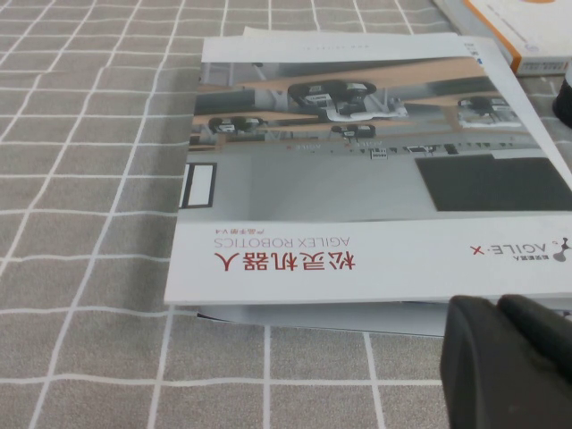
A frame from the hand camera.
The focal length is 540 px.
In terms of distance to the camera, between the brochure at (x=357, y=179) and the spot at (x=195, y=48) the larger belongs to the spot at (x=195, y=48).
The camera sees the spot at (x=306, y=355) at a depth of 25.0 centimeters.
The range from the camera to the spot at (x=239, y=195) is 29.8 centimeters.
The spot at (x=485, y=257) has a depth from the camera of 25.6 centimeters.
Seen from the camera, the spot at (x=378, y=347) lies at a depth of 25.2 centimeters.
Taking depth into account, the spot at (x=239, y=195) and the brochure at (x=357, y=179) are 6.7 centimeters apart.
